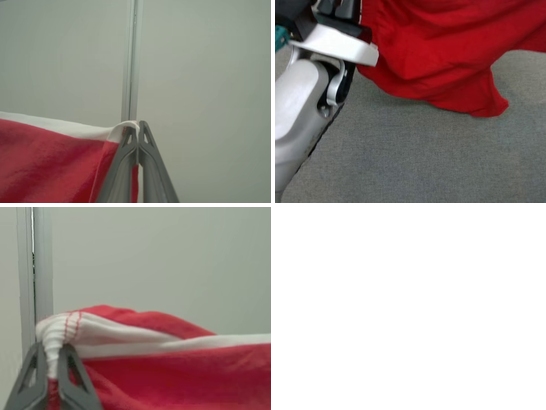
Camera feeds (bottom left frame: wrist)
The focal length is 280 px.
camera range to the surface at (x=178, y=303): 776 mm
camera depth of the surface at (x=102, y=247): 640 mm
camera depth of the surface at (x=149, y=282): 726 mm
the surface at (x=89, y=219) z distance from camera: 616 mm
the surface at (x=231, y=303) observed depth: 852 mm
